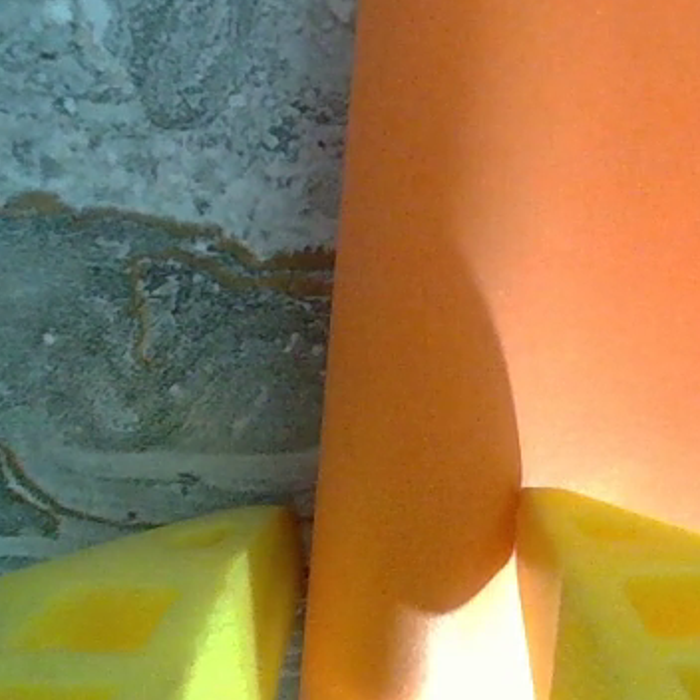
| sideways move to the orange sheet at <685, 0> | right 0.03 meters |
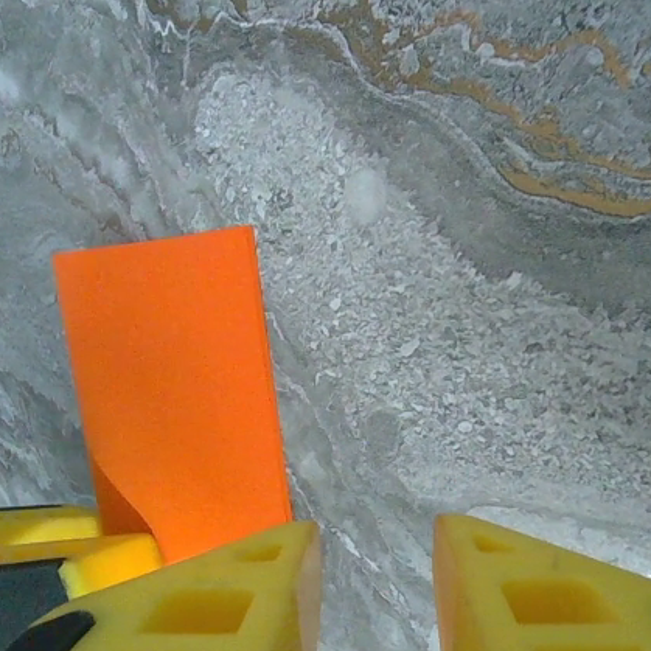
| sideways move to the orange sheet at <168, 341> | left 0.06 meters |
